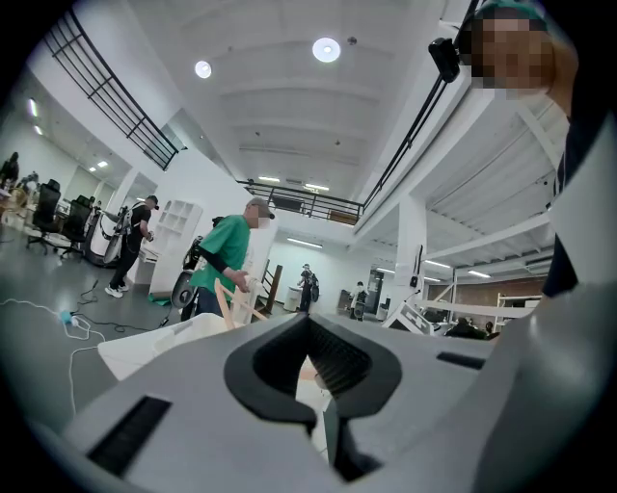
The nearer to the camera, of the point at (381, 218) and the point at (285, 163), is the point at (381, 218).
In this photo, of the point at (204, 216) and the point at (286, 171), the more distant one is the point at (286, 171).
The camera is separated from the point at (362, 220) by 3.33 metres.
